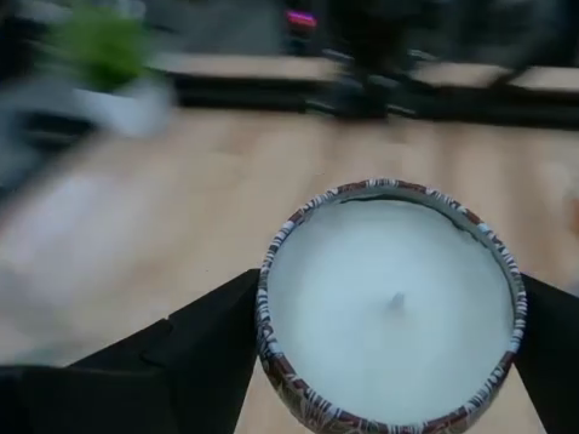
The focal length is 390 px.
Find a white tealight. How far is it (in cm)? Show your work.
Position in the image: (390, 309)
Edge pixels: (286, 241), (487, 376)
Apparent span = √((487 − 286)² + (376 − 241)²) = 242 px
True span ≈ 5.9 cm
Depth = focal length × true span ÷ apparent span = 390 × 5.9 ÷ 242 = 9.5 cm
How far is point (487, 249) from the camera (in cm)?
10.6
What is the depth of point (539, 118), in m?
0.48
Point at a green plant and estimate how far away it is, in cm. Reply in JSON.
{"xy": [97, 41], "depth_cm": 42.9}
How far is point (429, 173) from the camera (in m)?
0.43
